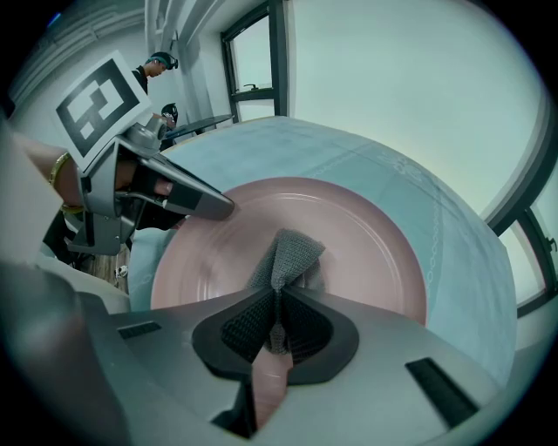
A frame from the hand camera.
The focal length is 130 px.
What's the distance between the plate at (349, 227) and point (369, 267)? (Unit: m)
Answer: The distance is about 0.053 m.
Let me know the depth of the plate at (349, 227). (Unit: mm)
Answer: Estimated at 152 mm.
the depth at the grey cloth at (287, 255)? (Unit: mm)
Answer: The depth is 110 mm.
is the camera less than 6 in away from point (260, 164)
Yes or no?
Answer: no
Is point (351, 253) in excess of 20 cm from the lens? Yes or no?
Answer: no
